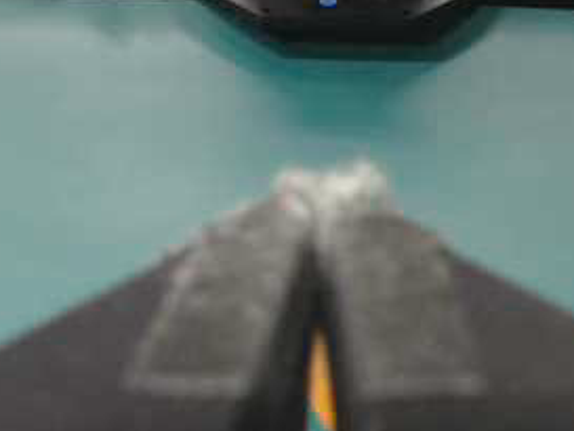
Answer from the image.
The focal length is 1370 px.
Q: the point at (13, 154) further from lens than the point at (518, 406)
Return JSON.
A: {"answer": true}
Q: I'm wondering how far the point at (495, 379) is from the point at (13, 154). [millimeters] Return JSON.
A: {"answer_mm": 605}
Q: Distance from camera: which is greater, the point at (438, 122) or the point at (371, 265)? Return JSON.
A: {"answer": "point at (438, 122)"}
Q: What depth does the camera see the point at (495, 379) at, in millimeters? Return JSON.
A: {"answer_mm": 91}
